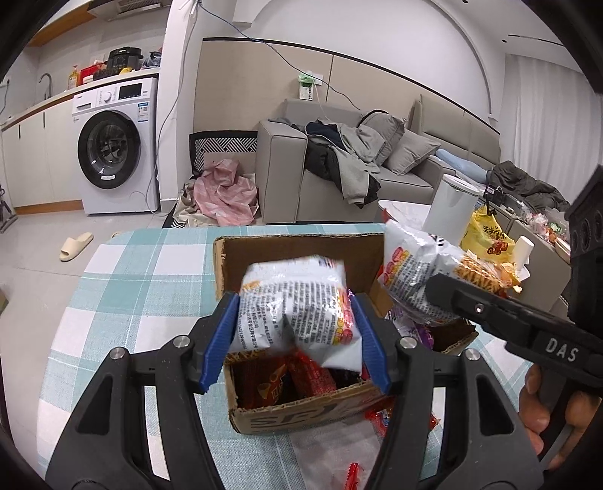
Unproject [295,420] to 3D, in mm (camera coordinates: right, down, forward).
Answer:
(0, 147, 141)

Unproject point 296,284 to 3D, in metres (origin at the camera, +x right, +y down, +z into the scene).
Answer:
(0.001, 0.028, 0.131)

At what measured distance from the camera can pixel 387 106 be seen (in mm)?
1987

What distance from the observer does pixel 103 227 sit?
1287 mm

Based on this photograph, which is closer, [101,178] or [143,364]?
[143,364]

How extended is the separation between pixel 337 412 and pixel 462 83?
364.1 centimetres

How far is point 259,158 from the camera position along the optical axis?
171.4 cm

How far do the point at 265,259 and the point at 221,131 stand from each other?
6.406 feet

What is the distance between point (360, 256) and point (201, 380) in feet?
0.906

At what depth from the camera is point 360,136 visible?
1.632 meters

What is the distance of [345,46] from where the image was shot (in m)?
1.623

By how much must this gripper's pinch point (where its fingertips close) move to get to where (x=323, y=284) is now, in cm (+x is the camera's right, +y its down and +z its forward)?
(1.7, -0.7, 0.1)

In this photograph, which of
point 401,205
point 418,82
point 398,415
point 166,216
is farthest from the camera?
point 418,82

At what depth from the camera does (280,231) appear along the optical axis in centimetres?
52.0

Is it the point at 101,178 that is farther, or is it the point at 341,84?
the point at 341,84

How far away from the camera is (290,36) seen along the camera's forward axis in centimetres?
150.0

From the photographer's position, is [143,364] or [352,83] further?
[352,83]

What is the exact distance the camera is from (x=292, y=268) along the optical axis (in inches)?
5.62

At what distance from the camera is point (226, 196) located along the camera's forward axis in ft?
5.765

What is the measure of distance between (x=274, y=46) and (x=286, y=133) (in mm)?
1037

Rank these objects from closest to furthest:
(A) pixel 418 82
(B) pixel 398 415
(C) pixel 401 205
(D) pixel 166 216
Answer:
(B) pixel 398 415
(C) pixel 401 205
(D) pixel 166 216
(A) pixel 418 82

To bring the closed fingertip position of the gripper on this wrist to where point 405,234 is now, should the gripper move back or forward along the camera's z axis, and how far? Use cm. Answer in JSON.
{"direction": "forward", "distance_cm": 3.1}

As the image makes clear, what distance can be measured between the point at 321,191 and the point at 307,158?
22.6 cm

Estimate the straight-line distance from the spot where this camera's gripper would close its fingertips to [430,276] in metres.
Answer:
0.096

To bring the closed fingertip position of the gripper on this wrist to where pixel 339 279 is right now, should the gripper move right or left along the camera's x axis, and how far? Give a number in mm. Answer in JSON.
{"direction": "right", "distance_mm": 27}

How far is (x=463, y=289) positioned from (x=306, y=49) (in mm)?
2232

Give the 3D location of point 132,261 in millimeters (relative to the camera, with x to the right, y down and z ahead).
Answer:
(-305, 49, 357)
